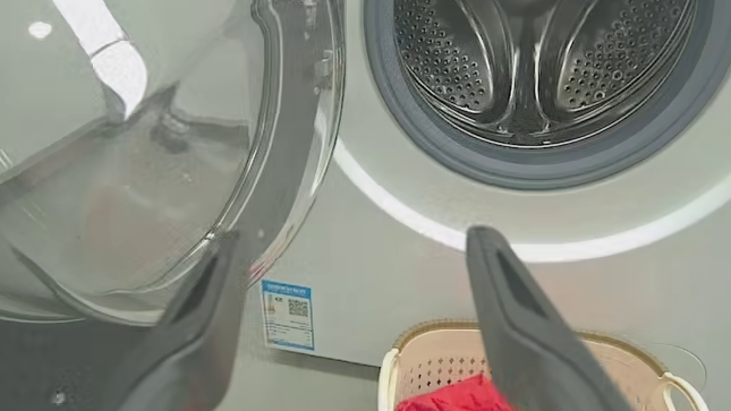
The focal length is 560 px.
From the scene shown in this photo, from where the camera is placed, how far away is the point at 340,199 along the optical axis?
630 mm

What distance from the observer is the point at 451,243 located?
63.2 cm

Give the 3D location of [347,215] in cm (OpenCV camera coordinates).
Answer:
(-2.0, 1.2, 63.3)

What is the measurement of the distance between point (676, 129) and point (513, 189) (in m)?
0.166

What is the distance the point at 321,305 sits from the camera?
68.4 centimetres

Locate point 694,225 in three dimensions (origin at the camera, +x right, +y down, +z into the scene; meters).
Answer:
(0.337, 0.021, 0.568)

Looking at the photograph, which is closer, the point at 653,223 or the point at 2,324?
the point at 2,324

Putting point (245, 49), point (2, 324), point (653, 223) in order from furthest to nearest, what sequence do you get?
point (653, 223), point (245, 49), point (2, 324)

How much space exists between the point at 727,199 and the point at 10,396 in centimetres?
61.6

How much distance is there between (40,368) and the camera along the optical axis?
308 mm

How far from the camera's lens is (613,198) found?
57.9 centimetres

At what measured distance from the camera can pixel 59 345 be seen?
31.6 cm

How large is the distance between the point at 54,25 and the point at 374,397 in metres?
0.547

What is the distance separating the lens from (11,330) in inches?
11.37

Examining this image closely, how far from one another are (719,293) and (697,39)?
28.8cm

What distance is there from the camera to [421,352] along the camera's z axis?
64.0 cm

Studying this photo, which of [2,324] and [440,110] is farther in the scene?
[440,110]

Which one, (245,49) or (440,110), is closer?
(245,49)

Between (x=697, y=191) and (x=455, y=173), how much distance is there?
9.38 inches

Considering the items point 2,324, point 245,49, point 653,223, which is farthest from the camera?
point 653,223

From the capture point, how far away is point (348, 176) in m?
0.615

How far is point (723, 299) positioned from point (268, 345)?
53.8 centimetres

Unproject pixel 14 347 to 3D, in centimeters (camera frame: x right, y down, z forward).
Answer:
(-19.1, 7.7, 29.2)
